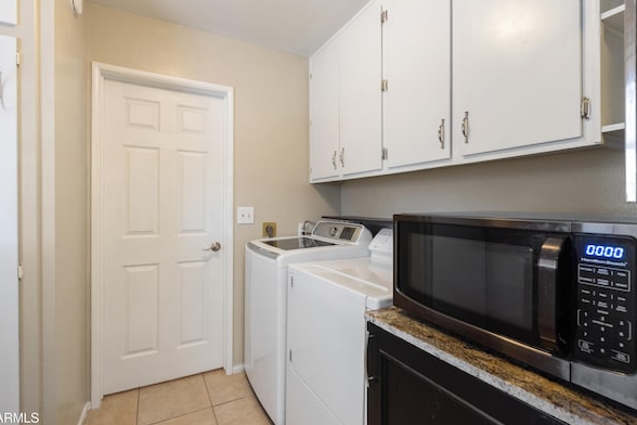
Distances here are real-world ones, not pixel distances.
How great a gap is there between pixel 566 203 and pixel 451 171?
0.54 m

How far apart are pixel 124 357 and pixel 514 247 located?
7.49ft

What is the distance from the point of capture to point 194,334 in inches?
82.0

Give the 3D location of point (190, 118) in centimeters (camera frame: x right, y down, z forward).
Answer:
(-93, -68, 204)

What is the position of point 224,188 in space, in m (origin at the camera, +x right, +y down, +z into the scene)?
(-0.71, -0.19, 2.15)

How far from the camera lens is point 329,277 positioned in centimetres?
127

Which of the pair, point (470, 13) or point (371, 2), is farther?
point (371, 2)

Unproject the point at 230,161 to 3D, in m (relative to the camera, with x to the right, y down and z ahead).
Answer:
(-0.66, -0.38, 2.12)

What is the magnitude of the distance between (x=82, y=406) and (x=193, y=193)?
1401mm

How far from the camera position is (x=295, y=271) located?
1.47 m

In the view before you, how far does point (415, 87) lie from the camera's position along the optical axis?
1.40 m

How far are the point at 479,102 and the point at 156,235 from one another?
2.01 metres

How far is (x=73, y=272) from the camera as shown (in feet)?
4.73

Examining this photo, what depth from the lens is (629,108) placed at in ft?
1.36

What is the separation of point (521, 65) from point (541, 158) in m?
0.44

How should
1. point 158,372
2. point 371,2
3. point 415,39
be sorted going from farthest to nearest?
point 158,372, point 371,2, point 415,39

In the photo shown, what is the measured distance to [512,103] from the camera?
1.04 m

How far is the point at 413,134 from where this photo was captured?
1430 millimetres

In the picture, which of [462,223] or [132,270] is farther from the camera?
[132,270]

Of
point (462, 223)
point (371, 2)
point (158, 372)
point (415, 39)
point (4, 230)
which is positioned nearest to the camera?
point (462, 223)

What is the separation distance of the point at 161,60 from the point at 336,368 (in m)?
2.12

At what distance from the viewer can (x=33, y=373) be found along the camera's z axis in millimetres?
1095

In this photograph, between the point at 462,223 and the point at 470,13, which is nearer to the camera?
the point at 462,223
